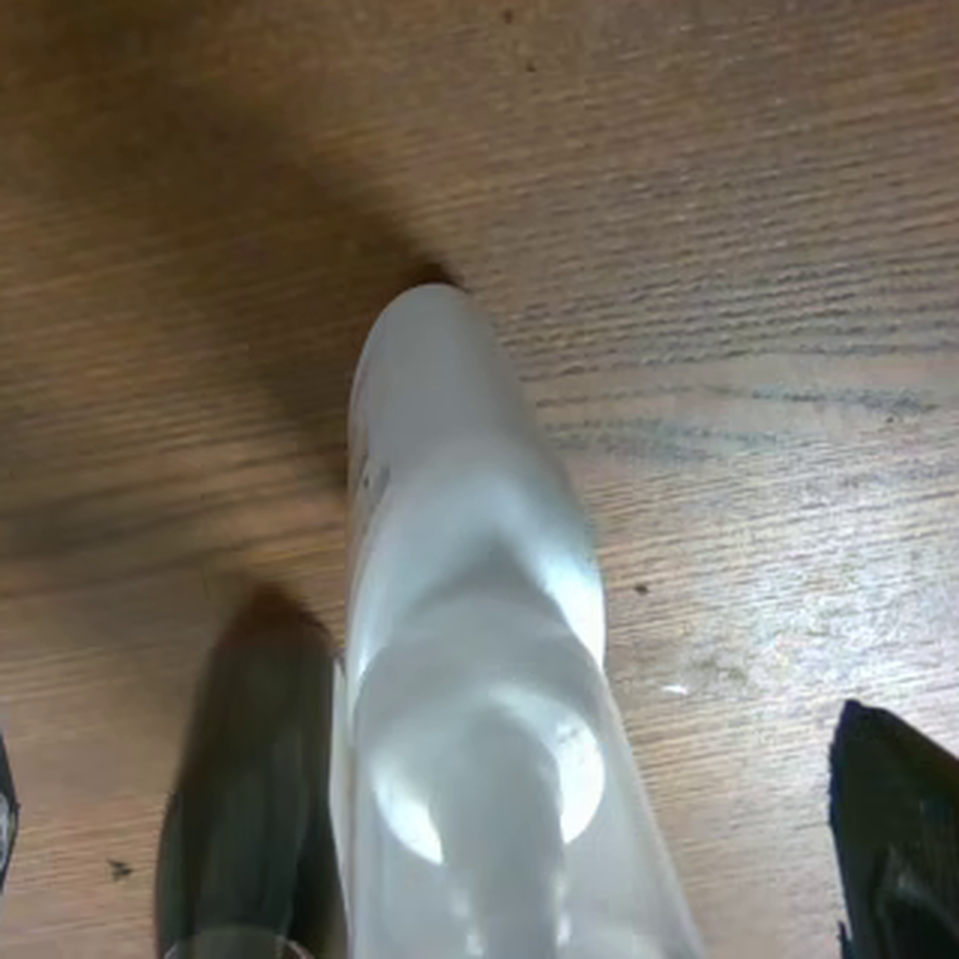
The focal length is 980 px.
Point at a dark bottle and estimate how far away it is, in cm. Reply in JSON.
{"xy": [250, 903], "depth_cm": 15.6}
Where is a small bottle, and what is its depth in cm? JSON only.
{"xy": [448, 747], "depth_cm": 9.6}
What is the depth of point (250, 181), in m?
0.189
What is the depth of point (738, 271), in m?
0.197
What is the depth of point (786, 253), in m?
0.196
